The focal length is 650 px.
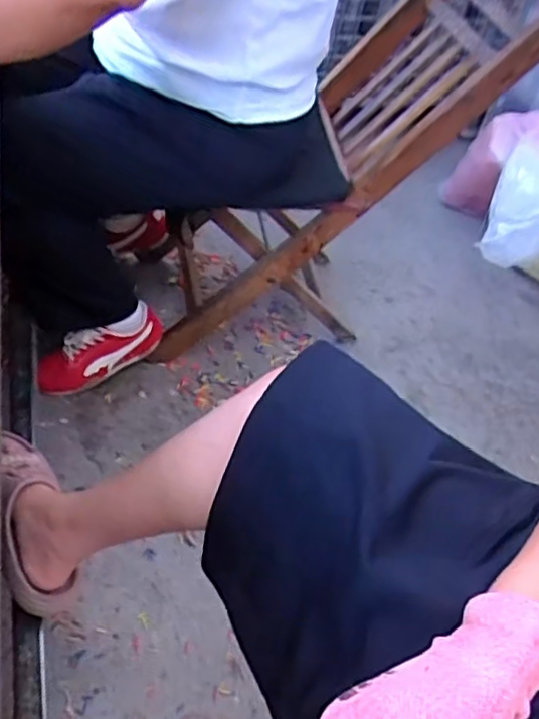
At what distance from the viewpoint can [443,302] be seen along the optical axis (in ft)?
4.68

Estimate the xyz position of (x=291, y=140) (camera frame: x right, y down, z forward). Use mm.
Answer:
(31, -328, 1003)

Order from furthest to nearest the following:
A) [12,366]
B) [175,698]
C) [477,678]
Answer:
[12,366]
[175,698]
[477,678]

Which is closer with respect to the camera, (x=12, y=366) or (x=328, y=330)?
(x=12, y=366)

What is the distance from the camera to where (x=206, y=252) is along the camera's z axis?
55.67 inches

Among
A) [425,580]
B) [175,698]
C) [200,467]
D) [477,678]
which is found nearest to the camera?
[477,678]

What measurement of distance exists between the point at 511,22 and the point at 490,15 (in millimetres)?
135

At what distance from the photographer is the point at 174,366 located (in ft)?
3.96

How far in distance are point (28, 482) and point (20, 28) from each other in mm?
497

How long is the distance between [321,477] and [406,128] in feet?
2.31

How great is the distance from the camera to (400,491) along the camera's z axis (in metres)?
0.48

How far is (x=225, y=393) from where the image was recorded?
1.18 metres

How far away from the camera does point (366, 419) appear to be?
20.96 inches

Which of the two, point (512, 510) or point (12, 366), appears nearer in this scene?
point (512, 510)

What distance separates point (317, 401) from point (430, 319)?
0.91 metres

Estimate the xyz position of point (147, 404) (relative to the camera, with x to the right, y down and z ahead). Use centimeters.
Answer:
(-21.7, 8.1, 114.4)

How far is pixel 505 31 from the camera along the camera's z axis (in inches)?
65.80

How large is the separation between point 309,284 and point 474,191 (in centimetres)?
56.8

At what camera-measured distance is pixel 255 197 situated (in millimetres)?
983

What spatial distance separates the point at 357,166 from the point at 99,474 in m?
0.64

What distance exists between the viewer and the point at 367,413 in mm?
537

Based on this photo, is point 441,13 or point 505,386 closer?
point 441,13

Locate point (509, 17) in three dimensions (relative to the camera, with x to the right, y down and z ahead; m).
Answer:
(0.571, -0.816, 1.642)
